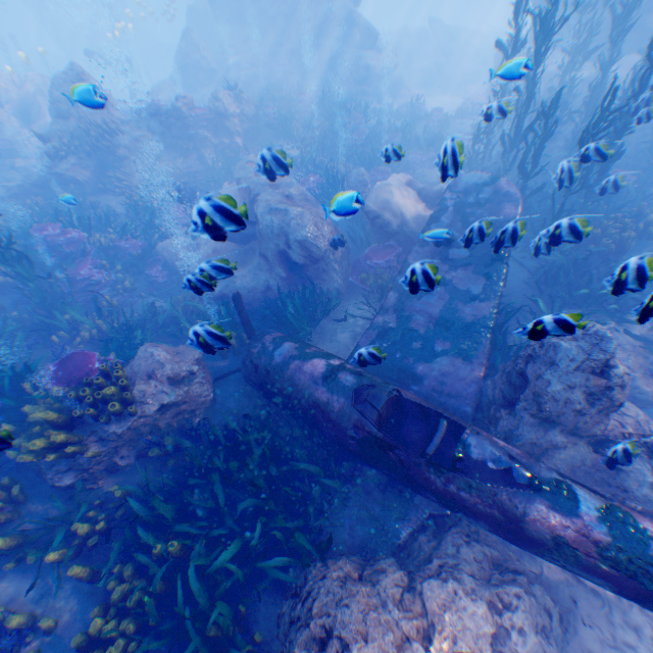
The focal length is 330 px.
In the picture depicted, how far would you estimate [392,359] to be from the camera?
271 inches

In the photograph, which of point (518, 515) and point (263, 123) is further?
point (263, 123)

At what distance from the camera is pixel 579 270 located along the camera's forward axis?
8484 millimetres

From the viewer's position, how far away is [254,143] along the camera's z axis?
16.4 meters

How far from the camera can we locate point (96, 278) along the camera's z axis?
10203mm

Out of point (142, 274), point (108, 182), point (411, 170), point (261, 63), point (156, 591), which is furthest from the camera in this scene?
point (261, 63)

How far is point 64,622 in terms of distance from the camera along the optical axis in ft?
15.1

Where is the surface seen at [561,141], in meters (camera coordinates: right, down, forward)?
(10.37, -8.17, 14.40)

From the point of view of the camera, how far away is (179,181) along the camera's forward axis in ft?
47.6

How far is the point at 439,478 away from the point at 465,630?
1.48 meters

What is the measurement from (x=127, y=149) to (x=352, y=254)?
10733 mm

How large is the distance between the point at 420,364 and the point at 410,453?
2.42 metres

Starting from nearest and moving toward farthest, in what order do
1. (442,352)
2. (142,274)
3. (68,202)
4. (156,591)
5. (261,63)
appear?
(156,591), (442,352), (68,202), (142,274), (261,63)

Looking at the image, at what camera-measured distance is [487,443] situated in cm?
401

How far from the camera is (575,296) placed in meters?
8.30

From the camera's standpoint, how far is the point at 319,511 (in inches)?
211

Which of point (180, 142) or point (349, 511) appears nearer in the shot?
point (349, 511)

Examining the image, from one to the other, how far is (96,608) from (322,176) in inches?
599

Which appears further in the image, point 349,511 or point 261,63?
point 261,63

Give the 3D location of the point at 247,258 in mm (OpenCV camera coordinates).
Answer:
(-2522, -2164, 10414)

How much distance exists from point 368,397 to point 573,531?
2793 millimetres

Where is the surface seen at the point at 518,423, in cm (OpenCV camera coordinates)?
(292, 148, 495)

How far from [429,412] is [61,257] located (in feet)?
39.3
